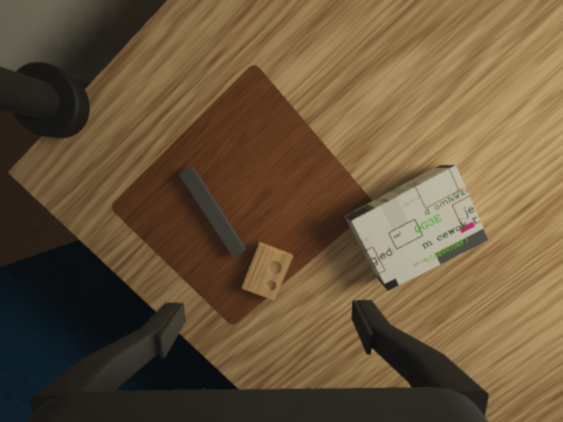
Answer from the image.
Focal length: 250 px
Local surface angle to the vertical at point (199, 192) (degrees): 89°
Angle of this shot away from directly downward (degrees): 10°
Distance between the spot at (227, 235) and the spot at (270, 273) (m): 0.084m
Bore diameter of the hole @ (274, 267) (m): 0.020m
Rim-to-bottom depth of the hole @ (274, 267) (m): 0.003m
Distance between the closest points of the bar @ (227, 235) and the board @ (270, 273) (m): 0.015m
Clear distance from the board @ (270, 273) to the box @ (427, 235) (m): 0.093m
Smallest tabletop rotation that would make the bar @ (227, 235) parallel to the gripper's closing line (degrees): 60°
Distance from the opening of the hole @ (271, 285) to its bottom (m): 0.004m
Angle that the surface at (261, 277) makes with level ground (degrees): 0°
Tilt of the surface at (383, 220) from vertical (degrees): 90°
